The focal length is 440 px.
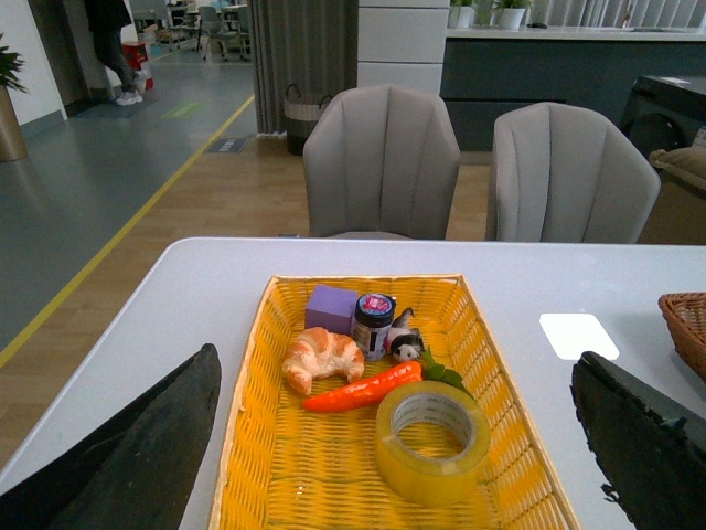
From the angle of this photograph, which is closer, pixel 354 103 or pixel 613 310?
pixel 613 310

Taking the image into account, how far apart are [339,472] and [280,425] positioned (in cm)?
8.2

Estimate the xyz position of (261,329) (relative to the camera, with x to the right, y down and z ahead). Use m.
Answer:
(-0.109, 0.070, 0.531)

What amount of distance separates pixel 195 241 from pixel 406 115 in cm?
60.5

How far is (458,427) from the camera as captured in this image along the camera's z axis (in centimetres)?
45.5

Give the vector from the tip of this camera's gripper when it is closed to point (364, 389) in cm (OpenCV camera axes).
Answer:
(0.5, 11.0, 38.8)

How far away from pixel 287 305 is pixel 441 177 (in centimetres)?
64.0

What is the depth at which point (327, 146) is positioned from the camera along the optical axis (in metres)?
1.122

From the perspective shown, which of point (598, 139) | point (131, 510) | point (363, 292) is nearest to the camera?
point (131, 510)

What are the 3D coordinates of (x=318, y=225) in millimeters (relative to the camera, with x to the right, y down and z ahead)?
(-96, -127, 1239)

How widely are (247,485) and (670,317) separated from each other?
562 mm

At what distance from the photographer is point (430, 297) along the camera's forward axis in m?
0.630

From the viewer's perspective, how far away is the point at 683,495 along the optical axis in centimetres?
7.1

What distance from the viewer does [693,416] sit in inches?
3.01

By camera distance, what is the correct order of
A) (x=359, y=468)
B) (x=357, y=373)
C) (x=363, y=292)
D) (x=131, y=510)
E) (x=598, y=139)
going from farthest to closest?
(x=598, y=139) > (x=363, y=292) > (x=357, y=373) > (x=359, y=468) > (x=131, y=510)

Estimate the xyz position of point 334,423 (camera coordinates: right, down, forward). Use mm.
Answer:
(-19, 166, 480)

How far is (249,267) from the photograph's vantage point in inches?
30.62

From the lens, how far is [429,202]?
1.147 metres

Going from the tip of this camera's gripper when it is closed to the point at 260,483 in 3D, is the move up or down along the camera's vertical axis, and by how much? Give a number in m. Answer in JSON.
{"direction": "down", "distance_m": 0.173}

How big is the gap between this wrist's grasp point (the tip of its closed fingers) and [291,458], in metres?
0.382

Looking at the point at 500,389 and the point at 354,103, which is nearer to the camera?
the point at 500,389

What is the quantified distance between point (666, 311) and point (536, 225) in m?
0.547

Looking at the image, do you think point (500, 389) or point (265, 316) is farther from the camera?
point (265, 316)

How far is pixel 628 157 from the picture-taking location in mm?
1033

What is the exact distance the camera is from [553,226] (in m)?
1.116

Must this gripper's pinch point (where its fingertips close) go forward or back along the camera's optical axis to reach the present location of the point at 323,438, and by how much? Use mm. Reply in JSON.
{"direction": "forward", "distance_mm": 361}
